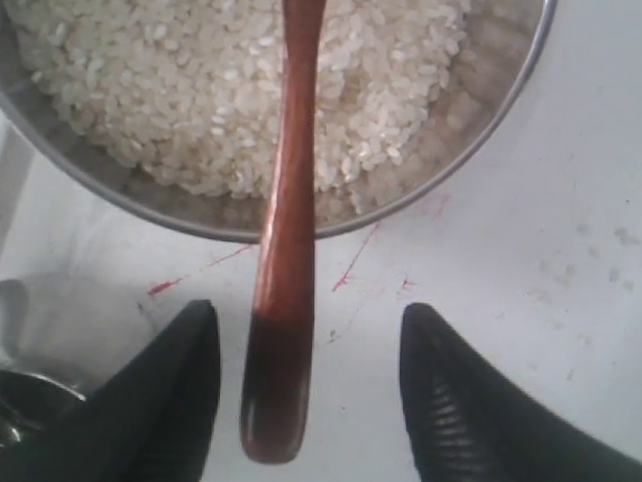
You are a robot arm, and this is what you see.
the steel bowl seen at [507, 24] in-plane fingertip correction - 0.052m to the right, 0.069m up
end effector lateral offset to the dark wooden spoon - 0.007m to the left
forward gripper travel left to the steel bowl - 0.049m
